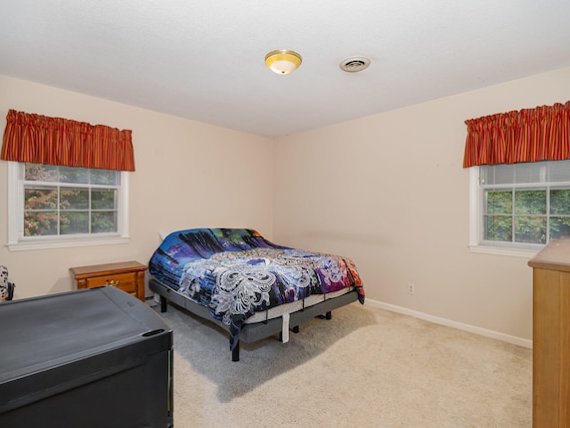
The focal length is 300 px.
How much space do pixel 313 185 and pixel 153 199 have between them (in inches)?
87.2

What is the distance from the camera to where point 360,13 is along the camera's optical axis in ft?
6.06

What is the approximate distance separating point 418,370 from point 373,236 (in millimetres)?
1766

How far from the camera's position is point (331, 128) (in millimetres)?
4253

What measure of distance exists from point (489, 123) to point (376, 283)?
2.13m

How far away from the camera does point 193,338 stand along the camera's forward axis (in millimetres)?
2815

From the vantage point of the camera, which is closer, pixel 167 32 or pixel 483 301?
pixel 167 32

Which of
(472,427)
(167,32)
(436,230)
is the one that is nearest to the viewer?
(472,427)

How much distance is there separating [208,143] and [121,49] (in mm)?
2049

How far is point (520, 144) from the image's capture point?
271cm

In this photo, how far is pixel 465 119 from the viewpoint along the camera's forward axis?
3073mm

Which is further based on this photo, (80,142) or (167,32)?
(80,142)

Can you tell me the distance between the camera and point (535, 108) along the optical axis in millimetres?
2648

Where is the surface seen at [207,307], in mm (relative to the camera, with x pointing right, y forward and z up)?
(-672, 2603, -816)

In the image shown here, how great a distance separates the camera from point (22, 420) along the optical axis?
0.63m

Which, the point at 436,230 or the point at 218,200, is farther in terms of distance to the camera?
the point at 218,200

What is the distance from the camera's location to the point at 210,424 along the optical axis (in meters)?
1.72

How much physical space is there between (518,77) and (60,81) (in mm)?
4288

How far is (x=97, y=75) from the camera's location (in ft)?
8.97

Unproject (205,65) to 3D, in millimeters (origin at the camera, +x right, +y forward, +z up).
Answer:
(-666, 2514, 1247)

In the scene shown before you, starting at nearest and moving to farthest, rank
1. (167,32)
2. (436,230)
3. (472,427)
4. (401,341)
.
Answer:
(472,427) → (167,32) → (401,341) → (436,230)

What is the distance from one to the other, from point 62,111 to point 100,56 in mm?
1108

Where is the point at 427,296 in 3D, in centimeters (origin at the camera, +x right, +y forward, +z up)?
(160, 335, -93)
